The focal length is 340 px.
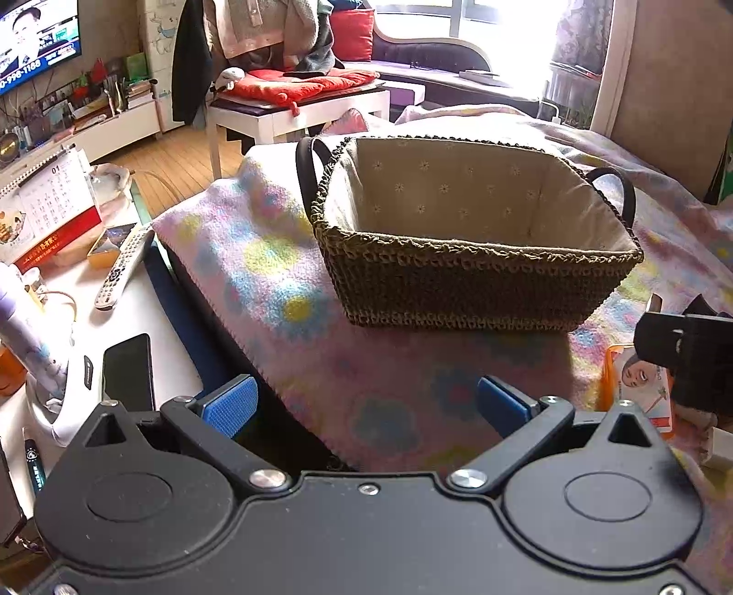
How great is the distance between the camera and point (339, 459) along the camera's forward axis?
9.22 inches

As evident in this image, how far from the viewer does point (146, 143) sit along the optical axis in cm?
184.2

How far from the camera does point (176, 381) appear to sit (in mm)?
327

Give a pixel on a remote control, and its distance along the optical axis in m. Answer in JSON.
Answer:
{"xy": [122, 266], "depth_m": 0.425}

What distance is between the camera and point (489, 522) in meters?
0.047

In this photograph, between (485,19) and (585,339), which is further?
(485,19)

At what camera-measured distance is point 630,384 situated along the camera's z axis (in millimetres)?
195

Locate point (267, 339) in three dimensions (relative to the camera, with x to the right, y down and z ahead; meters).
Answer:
(-0.091, 0.036, 0.291)

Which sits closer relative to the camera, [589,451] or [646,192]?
[589,451]

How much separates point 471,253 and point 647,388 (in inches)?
6.97

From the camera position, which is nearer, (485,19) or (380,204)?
(380,204)

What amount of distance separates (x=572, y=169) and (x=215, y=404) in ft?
1.143

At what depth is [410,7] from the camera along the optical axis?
1661 mm

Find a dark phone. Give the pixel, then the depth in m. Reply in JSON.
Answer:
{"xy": [128, 371], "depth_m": 0.318}

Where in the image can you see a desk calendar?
(51, 206)

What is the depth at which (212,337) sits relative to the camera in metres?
0.369

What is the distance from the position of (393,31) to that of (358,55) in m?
0.387

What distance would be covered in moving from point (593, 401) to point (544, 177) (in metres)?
0.226

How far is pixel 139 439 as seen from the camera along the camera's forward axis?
0.067 m

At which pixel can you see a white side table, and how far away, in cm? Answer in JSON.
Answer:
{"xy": [138, 321], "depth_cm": 38.6}

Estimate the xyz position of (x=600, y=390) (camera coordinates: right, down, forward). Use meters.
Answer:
(0.183, 0.074, 0.220)
